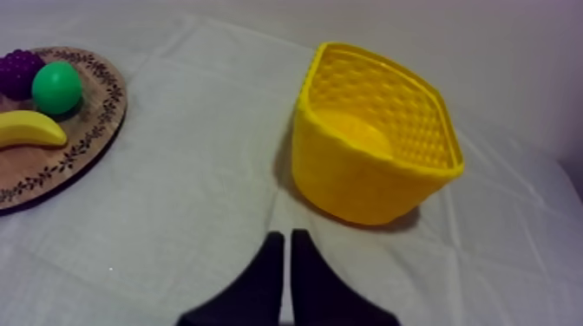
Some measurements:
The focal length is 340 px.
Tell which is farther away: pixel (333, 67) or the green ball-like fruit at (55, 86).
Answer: Pixel (333, 67).
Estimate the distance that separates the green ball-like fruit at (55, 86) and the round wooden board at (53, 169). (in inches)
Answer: Approximately 3.8 in.
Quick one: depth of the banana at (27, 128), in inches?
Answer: Approximately 10.4 in.
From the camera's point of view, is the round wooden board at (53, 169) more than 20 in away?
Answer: Nope.
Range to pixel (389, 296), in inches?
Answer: Approximately 11.9 in.
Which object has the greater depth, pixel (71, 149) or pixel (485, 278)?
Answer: Pixel (485, 278).
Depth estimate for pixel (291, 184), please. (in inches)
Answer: Approximately 14.4 in.
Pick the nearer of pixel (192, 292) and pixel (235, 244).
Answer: Pixel (192, 292).
